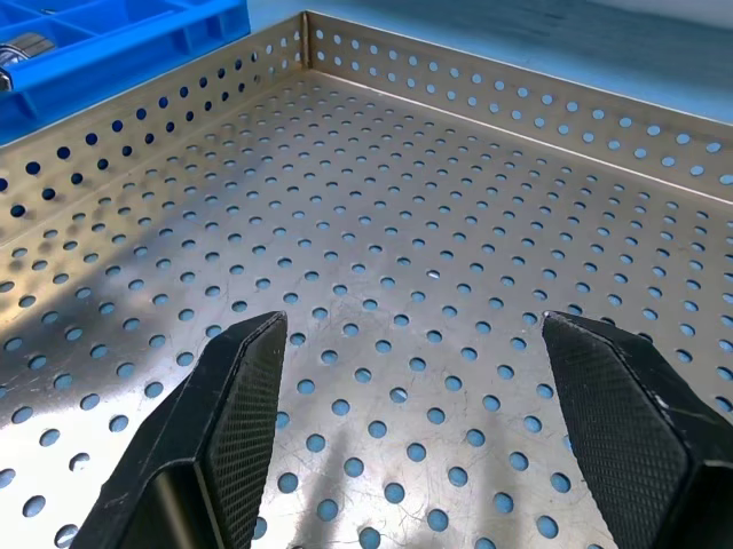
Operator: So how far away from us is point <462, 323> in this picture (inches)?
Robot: approximately 7.5 in
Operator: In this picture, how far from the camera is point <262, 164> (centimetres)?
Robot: approximately 25.9 cm
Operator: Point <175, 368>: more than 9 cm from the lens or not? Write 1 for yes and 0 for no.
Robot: 1
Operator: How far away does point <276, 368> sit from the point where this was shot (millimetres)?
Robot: approximately 94 mm
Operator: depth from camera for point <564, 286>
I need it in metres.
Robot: approximately 0.206 m
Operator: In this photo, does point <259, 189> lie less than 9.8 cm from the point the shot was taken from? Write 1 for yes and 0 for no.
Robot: 0
